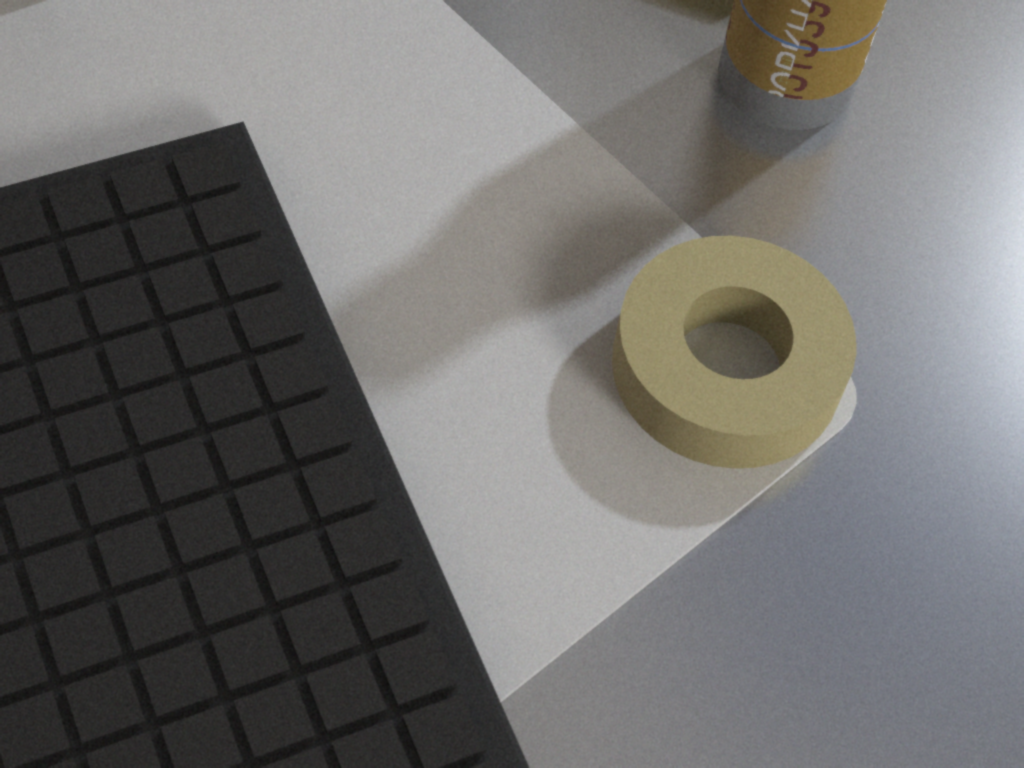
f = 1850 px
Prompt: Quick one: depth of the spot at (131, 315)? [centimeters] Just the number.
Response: 52.1

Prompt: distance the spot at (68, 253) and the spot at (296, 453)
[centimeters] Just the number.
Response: 9.6

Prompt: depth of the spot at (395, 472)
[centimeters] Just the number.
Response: 50.5

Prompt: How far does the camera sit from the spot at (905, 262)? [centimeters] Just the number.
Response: 57.6

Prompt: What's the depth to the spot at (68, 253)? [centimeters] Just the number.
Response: 53.4

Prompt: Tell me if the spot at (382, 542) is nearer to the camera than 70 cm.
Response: Yes

